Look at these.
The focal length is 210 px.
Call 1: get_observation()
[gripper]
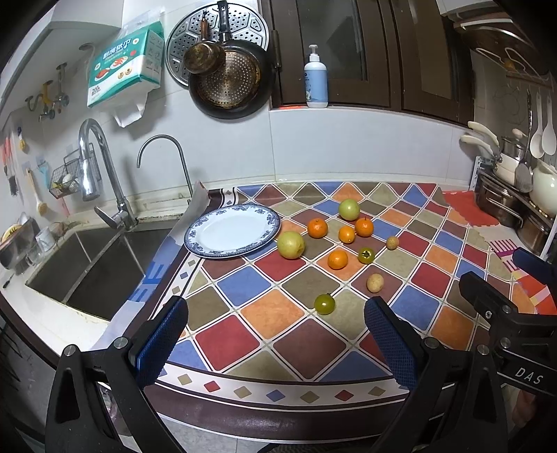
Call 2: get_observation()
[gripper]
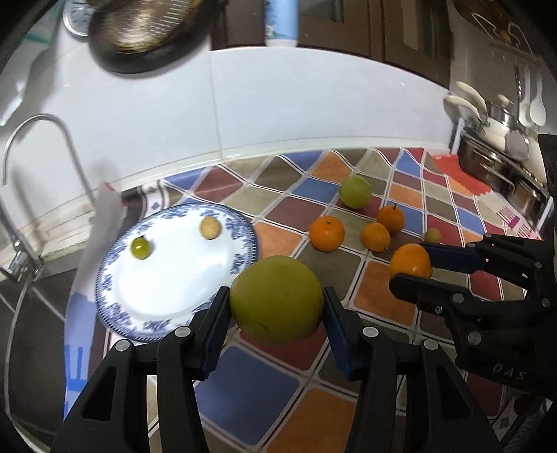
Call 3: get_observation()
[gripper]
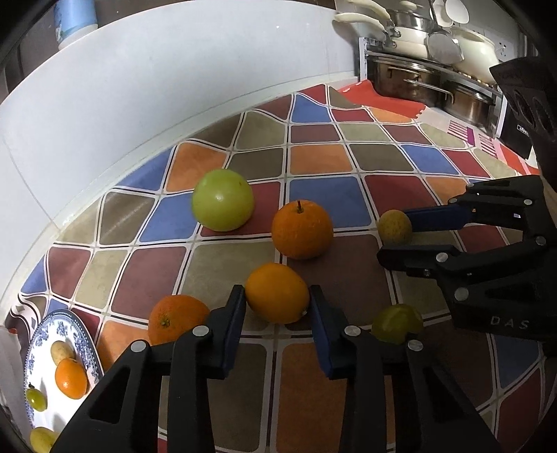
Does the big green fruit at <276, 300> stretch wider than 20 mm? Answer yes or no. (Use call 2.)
yes
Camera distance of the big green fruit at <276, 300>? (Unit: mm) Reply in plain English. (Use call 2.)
Estimated at 98 mm.
